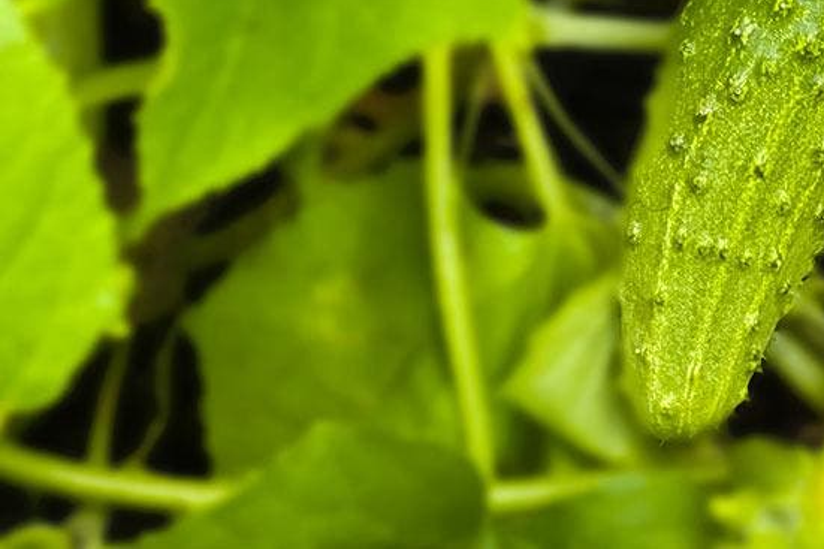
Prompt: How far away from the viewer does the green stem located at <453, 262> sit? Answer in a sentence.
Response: It's about 48.1 centimeters away.

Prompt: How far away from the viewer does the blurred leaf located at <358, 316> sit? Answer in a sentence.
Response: It's about 50.3 centimeters away.

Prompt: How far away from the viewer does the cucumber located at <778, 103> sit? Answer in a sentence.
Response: It's about 34.2 centimeters away.

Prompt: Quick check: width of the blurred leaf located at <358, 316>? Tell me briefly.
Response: 8.3 centimeters

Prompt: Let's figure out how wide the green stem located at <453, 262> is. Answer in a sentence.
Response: My estimate is 0.6 centimeters.

